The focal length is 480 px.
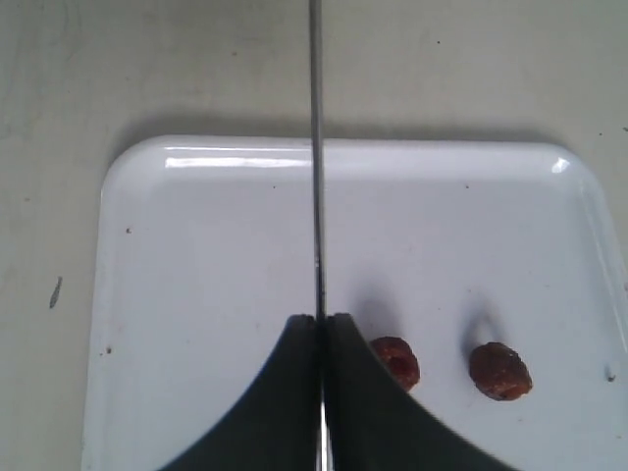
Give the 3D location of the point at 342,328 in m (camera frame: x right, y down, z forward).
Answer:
(0.007, 0.025, 0.107)

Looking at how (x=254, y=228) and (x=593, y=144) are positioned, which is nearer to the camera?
(x=254, y=228)

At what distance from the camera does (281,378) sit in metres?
0.09

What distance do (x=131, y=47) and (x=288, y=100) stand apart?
8.8 centimetres

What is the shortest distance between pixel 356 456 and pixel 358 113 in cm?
22.8

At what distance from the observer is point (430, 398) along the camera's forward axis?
0.22m

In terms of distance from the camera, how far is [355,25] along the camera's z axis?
0.29 m

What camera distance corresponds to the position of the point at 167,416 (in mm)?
204

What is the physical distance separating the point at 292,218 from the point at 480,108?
13.5 centimetres

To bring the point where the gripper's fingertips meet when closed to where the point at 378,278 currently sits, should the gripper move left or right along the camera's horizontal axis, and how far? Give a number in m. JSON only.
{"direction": "right", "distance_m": 0.031}

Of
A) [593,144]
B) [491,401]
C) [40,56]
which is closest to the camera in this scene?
[491,401]

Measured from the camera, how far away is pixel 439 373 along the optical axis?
0.751 ft

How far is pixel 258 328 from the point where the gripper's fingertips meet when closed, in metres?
0.11

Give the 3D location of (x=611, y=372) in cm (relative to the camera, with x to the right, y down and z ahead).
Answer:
(15.0, 7.8, 24.4)

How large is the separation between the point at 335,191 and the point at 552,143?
0.14 metres

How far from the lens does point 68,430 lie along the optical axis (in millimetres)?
197

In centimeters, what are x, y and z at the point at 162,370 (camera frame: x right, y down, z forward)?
(-6.4, 6.6, 20.9)

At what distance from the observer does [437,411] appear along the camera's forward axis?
0.732ft

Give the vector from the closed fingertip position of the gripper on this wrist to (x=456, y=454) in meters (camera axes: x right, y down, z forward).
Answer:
(0.017, -0.003, -0.057)

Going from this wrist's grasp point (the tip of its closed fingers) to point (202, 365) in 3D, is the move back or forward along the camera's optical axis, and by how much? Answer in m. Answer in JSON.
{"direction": "forward", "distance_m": 0.092}

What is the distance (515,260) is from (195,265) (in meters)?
0.16

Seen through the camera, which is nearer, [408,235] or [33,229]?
[33,229]

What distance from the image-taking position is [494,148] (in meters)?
0.27

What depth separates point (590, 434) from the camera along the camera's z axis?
9.15 inches

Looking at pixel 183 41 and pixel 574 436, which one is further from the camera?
pixel 183 41

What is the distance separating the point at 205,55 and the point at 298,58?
0.05 metres

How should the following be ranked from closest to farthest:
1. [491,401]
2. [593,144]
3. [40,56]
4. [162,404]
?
1. [162,404]
2. [491,401]
3. [40,56]
4. [593,144]
